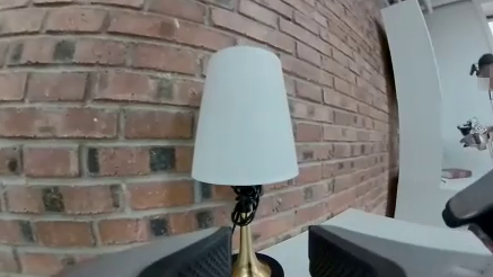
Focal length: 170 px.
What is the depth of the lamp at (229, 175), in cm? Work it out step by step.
Physical size ≈ 11.4 cm
Opposite edges: (192, 172), (283, 181)
Size in pixels = √((283 − 192)² + (181 − 172)²) = 91 px
Distance from the camera = focal length × physical size / size in pixels = 170 × 11.4 / 91 = 21.3 cm
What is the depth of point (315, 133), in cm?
49.2
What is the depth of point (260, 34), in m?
0.371
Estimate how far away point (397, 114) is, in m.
1.074
